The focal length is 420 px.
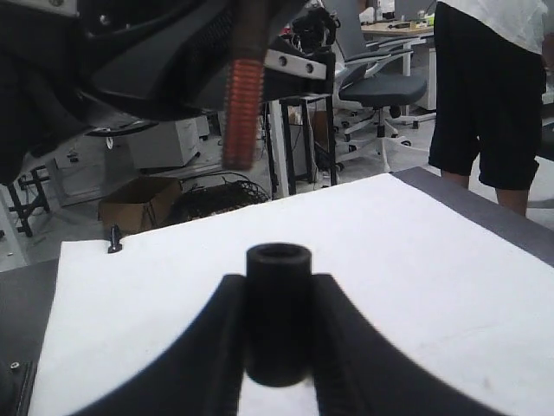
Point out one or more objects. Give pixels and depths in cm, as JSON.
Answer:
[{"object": "sleeve", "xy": [279, 303], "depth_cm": 10.7}]

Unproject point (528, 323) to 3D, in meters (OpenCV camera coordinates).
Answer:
(0.258, 0.139, 0.440)

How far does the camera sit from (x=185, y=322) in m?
0.500

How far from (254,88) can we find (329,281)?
0.054m

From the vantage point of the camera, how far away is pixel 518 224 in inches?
24.31

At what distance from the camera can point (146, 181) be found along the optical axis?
89.33 inches

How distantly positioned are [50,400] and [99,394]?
4.9cm

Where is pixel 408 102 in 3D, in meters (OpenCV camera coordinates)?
(0.711, -0.470, 2.326)

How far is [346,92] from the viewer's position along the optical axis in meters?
2.478

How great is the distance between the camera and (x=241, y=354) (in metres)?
0.104

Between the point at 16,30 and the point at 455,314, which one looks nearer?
the point at 16,30

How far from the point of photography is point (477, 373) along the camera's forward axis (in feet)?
1.284

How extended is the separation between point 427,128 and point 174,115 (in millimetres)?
3258

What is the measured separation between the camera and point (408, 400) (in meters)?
0.063

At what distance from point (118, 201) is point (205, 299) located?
1691mm

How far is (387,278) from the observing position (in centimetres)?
53.3

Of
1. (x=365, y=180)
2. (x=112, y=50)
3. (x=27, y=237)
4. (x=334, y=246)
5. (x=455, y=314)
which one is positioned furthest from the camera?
(x=27, y=237)

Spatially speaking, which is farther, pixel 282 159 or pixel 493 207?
pixel 282 159
